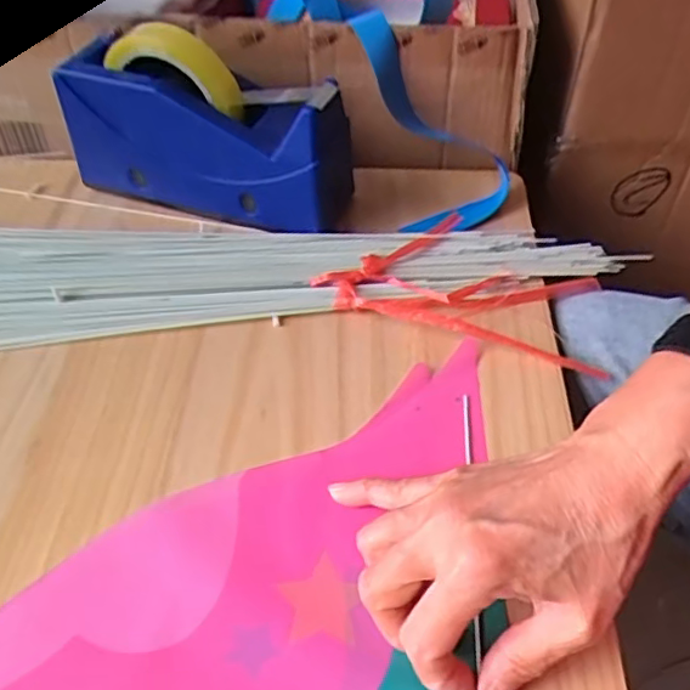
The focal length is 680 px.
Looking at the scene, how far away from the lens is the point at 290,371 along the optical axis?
1.367 feet

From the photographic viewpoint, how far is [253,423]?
1.290ft

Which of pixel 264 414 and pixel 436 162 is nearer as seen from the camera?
pixel 264 414

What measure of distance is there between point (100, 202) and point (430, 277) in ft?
0.89

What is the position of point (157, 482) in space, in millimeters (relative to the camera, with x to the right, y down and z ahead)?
(-101, 74, 364)

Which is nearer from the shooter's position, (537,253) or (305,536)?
(305,536)

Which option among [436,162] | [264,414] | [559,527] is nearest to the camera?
[559,527]

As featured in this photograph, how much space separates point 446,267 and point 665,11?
9.57 inches

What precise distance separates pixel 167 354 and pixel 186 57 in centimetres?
20.3

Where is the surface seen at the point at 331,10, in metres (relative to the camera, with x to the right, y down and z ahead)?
(-0.014, -0.336, 0.684)

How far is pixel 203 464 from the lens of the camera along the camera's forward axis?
37.1 cm

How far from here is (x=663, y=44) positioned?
0.50 metres

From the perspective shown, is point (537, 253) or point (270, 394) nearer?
point (270, 394)

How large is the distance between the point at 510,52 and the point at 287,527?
1.242 ft

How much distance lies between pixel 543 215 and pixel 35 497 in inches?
18.98

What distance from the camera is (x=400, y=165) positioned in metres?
0.57

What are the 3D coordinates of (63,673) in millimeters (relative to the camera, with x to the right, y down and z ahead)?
(-125, 146, 302)

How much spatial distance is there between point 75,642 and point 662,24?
0.54m

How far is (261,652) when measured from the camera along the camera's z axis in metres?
0.31

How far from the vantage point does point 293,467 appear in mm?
370

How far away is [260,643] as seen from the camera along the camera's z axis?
308 millimetres

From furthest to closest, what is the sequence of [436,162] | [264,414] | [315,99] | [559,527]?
1. [436,162]
2. [315,99]
3. [264,414]
4. [559,527]

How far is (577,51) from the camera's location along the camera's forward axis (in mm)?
525
